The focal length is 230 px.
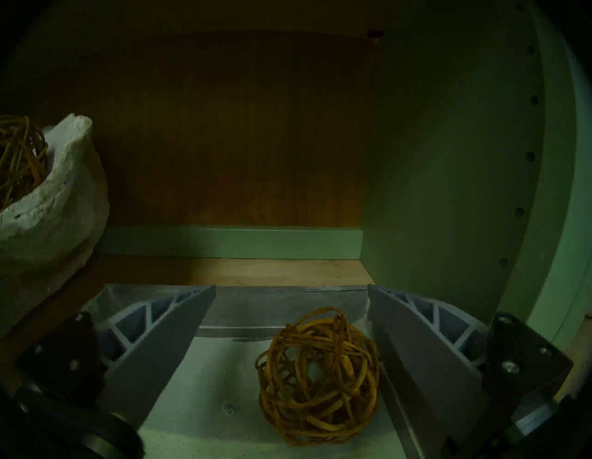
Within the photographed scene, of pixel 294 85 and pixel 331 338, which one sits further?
pixel 294 85

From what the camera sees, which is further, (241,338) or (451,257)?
(241,338)

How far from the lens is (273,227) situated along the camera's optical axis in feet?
1.197

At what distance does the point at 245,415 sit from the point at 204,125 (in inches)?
13.51

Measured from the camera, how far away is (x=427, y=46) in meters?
0.170

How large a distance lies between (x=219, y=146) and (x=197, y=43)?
14.9 centimetres

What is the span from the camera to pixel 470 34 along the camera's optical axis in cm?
11.5

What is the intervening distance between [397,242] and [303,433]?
212mm

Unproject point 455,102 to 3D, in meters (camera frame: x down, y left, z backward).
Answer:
(-0.096, -0.126, -0.150)

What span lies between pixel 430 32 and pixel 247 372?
335 mm

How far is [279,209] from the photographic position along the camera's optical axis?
0.361 meters

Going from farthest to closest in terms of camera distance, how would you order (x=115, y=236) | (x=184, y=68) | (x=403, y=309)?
(x=115, y=236), (x=184, y=68), (x=403, y=309)

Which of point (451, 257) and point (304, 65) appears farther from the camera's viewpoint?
point (304, 65)

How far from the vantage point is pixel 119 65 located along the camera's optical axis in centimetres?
27.3

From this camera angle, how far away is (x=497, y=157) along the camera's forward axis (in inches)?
4.65

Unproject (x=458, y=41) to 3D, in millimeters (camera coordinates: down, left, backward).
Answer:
(-140, -125, -130)

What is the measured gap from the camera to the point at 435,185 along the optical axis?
18.6 cm

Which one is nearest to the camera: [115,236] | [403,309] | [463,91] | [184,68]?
[403,309]

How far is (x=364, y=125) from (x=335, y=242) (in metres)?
0.185

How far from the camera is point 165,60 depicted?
277 millimetres

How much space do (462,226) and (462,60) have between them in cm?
12.5

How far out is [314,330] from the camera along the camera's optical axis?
139 mm

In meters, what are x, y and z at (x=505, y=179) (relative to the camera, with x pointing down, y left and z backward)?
(-0.029, -0.128, -0.114)
